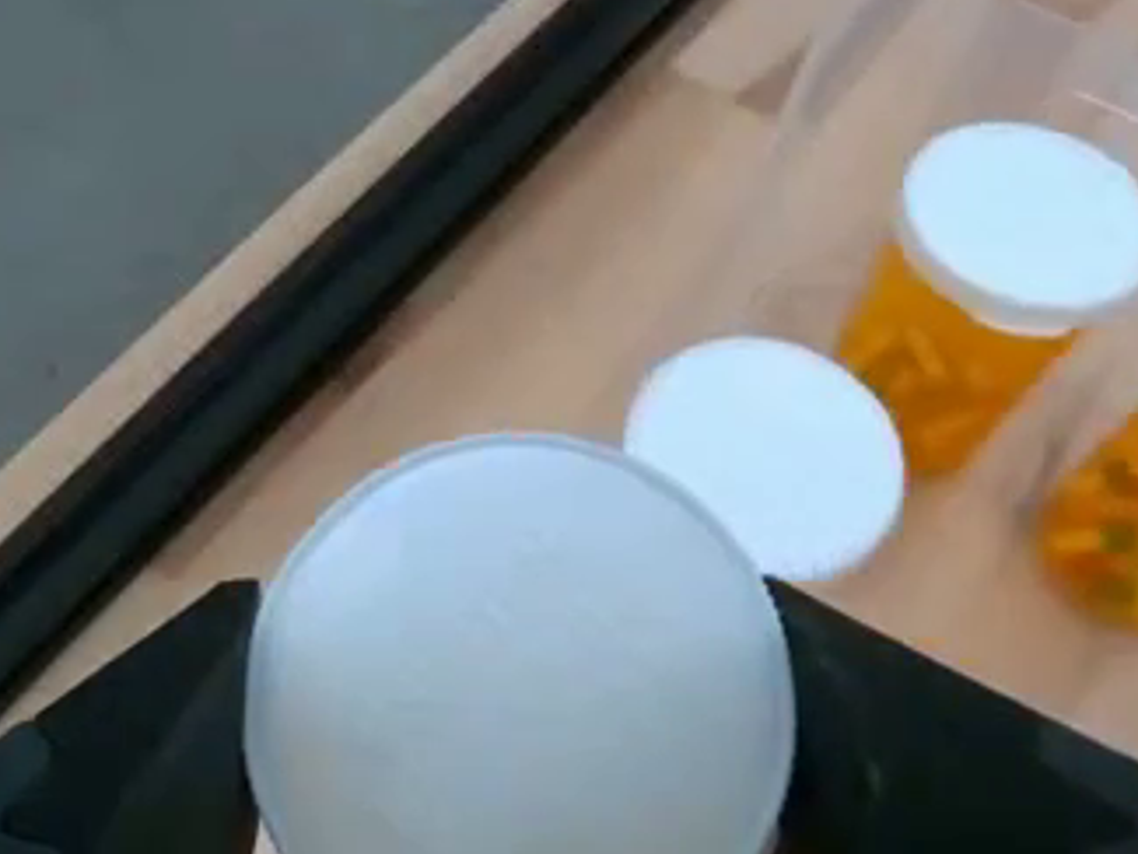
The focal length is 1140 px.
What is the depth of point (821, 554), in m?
0.18
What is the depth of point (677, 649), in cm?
8.9
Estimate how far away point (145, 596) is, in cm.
25.2
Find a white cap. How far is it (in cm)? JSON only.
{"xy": [512, 712], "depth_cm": 8.9}
